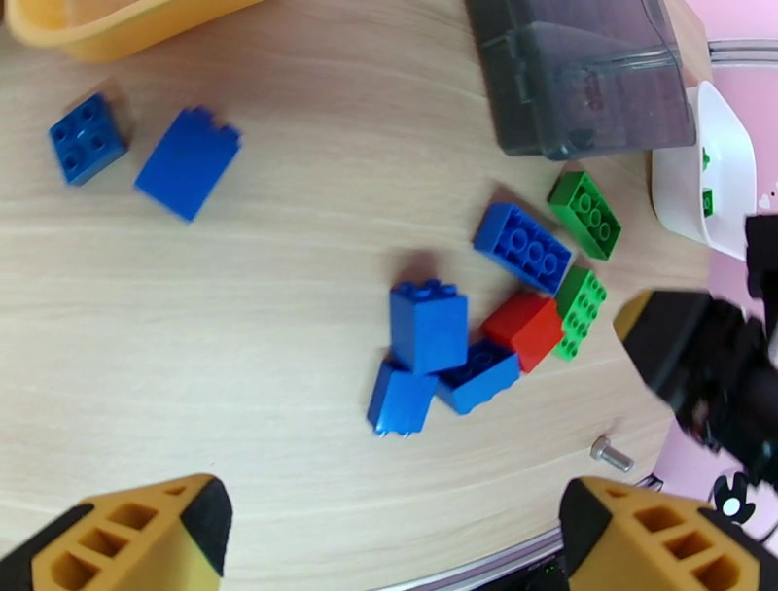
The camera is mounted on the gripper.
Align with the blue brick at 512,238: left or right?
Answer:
right
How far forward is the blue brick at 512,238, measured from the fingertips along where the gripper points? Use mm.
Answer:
160 mm
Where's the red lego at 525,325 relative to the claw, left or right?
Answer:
right
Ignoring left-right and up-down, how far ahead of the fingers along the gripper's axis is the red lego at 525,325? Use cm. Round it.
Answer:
15 cm
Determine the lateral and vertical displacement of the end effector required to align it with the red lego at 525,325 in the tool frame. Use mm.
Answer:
right 78 mm / down 35 mm
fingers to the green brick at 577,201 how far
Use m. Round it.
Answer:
0.23 m
